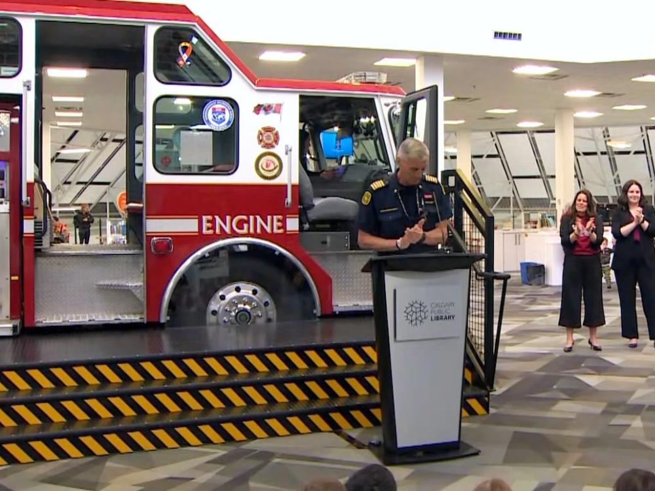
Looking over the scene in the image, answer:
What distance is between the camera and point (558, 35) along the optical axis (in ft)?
45.2

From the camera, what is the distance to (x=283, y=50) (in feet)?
42.7

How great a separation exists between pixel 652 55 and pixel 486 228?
31.0 feet

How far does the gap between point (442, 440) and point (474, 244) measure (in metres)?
2.07

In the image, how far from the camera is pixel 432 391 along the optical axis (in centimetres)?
493

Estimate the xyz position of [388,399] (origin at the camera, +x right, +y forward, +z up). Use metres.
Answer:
(0.34, 4.88, -0.87)

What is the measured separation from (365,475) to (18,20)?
4948 millimetres

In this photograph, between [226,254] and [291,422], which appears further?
[226,254]

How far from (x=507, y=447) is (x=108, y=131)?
21351 mm

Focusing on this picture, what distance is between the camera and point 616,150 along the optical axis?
28.9m

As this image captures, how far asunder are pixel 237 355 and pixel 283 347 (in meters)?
0.32

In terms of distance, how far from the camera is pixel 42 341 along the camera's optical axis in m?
6.05

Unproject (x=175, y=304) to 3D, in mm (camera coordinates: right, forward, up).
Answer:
(-1153, 6590, -446)

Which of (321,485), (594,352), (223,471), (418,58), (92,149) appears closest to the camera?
(321,485)

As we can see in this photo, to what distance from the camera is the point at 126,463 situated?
502 cm

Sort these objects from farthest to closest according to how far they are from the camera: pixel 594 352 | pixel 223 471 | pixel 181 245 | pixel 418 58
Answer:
1. pixel 418 58
2. pixel 594 352
3. pixel 181 245
4. pixel 223 471

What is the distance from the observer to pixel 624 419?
5.87 m

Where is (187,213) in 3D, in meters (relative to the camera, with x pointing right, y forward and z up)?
(-1.05, 6.52, 0.24)

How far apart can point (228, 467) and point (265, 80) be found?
3.19 meters

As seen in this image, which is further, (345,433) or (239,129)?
(239,129)

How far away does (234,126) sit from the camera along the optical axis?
21.9 feet

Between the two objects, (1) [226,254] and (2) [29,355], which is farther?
(1) [226,254]

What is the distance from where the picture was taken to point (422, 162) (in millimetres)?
5057
